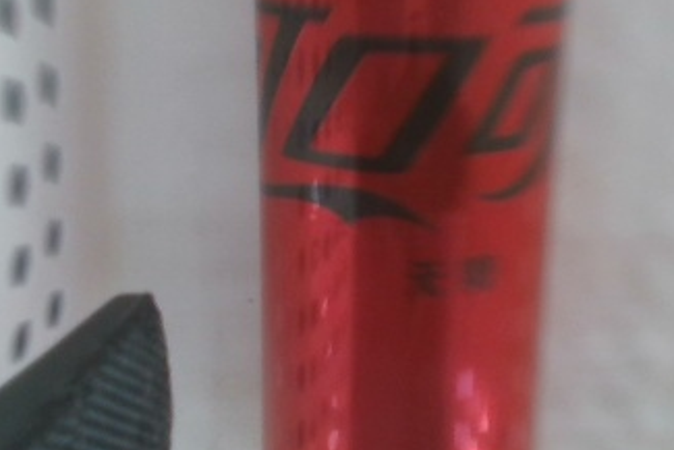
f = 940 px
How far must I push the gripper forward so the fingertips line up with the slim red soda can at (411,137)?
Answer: Estimated 5.1 cm.
